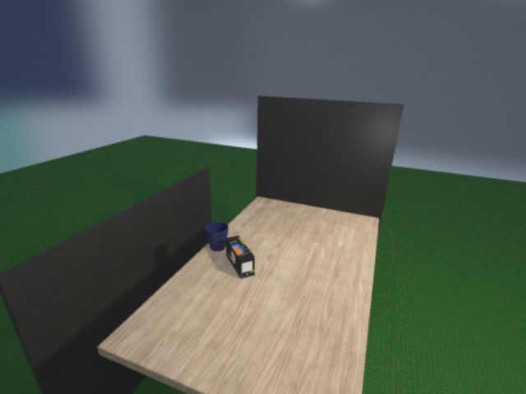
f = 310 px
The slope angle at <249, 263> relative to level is 89 degrees.
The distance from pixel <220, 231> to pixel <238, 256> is 23.7 cm.
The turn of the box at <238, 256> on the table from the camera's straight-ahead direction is 26 degrees.
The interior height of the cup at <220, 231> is 9.0 cm.
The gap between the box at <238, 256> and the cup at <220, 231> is 2.8 cm.
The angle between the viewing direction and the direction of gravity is 67 degrees.
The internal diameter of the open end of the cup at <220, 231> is 8.6 cm.
